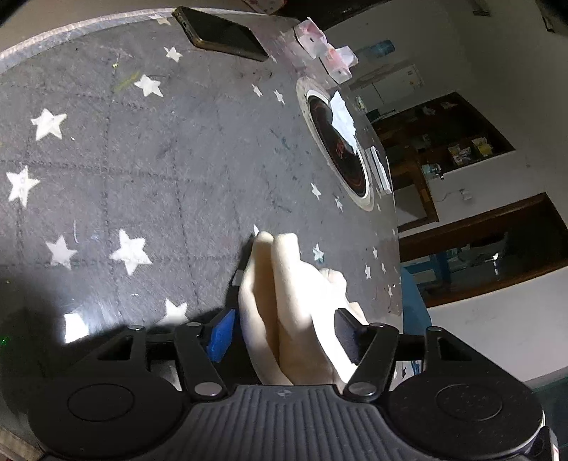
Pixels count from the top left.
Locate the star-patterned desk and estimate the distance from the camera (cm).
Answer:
(x=149, y=170), 15 cm
